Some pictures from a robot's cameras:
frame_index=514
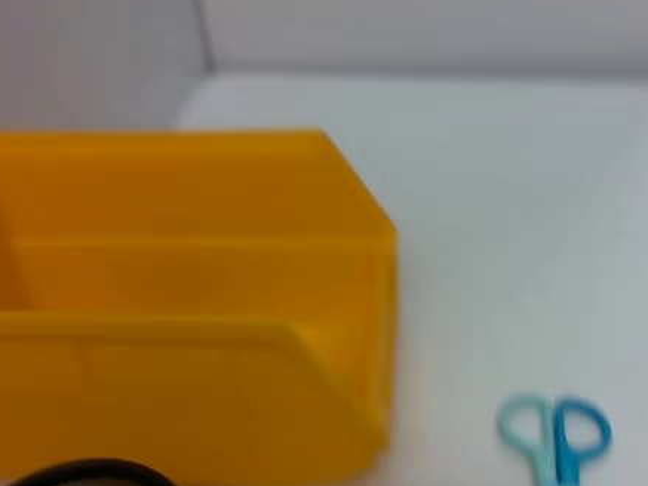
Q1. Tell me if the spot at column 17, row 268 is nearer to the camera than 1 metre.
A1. Yes.

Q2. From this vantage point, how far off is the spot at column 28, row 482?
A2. 0.309 metres.

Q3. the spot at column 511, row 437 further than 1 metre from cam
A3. No.

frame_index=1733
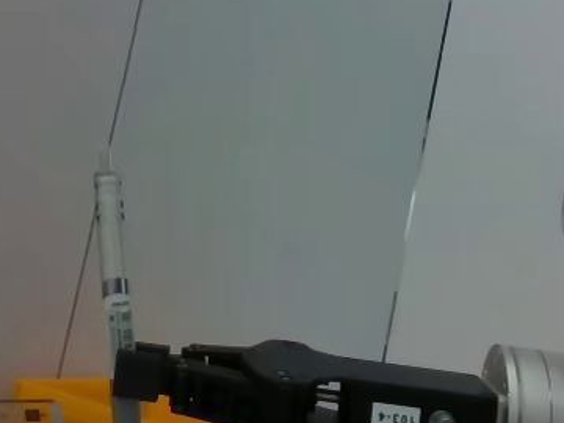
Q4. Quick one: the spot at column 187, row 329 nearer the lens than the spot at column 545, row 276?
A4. Yes.

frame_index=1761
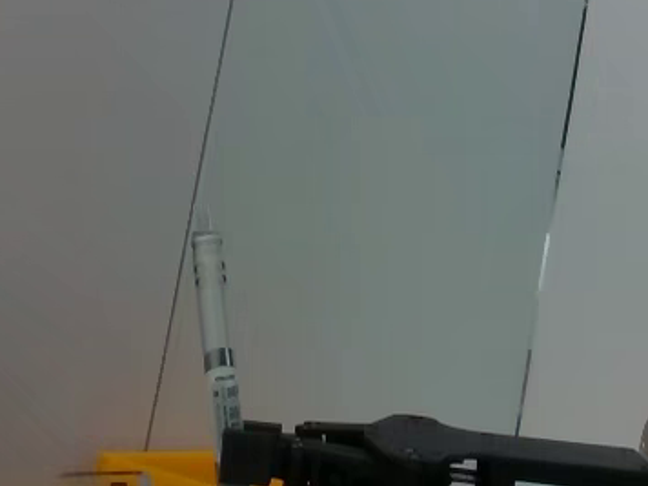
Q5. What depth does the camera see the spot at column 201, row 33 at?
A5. 0.584 metres.

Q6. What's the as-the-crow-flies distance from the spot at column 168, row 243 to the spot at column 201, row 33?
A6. 0.113 metres.

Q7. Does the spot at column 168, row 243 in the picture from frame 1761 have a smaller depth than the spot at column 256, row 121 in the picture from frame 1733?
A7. Yes.

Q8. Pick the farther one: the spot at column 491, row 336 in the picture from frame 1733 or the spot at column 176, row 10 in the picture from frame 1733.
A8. The spot at column 491, row 336 in the picture from frame 1733.

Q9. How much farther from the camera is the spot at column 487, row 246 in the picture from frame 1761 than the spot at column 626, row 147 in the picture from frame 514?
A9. 0.210 metres.

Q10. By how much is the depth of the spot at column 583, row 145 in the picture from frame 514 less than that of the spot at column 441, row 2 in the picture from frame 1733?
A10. 0.282 metres.

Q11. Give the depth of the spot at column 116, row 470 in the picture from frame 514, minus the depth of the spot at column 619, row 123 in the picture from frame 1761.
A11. -0.582 metres.

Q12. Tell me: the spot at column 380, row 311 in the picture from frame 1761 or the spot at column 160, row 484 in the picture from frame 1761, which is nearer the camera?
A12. The spot at column 160, row 484 in the picture from frame 1761.

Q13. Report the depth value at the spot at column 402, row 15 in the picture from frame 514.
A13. 0.729 metres.

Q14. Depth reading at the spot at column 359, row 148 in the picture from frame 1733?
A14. 0.836 metres.

